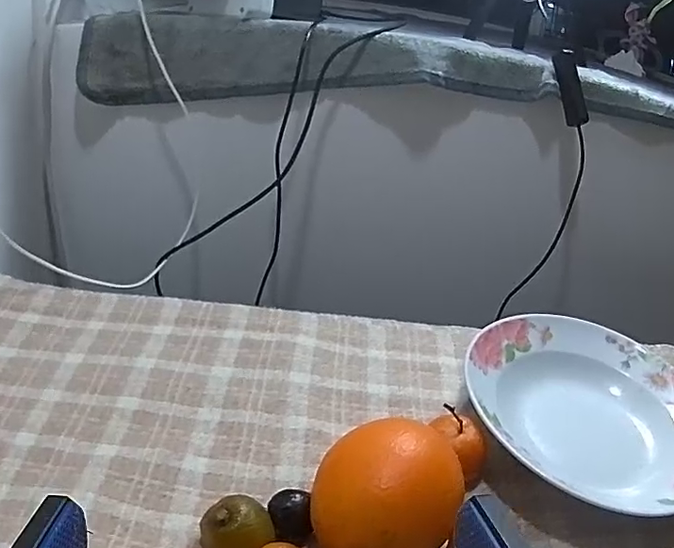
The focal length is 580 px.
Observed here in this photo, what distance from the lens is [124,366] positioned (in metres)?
0.337

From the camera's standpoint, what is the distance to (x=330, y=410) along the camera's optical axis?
330 mm

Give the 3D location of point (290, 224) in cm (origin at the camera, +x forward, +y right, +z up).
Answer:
(56.0, -4.4, 4.8)

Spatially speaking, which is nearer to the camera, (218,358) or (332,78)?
(218,358)

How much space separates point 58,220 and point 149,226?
99 millimetres

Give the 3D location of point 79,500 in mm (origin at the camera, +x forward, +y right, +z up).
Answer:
(242, -122, -106)

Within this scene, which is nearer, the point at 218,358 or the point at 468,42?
the point at 218,358

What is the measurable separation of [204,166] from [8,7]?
0.238m

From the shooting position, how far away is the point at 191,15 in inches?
18.42

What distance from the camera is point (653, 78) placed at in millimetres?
1069

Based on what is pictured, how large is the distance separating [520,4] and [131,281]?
49.8 cm

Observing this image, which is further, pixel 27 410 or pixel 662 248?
pixel 662 248

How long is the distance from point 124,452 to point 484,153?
40.8 centimetres

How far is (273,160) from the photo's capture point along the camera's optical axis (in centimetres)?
53.0

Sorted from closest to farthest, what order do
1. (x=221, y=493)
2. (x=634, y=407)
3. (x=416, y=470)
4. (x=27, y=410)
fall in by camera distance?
(x=416, y=470) → (x=221, y=493) → (x=27, y=410) → (x=634, y=407)

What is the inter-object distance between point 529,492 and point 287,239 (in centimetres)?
35.2

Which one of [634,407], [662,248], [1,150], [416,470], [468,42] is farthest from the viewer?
[662,248]

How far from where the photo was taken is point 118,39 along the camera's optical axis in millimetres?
462

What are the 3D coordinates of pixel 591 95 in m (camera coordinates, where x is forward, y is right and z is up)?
(0.491, 0.239, 0.171)

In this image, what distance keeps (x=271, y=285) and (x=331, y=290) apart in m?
0.061

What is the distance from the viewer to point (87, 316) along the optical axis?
1.241 ft

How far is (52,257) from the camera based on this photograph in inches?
22.19

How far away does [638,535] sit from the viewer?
0.267 metres
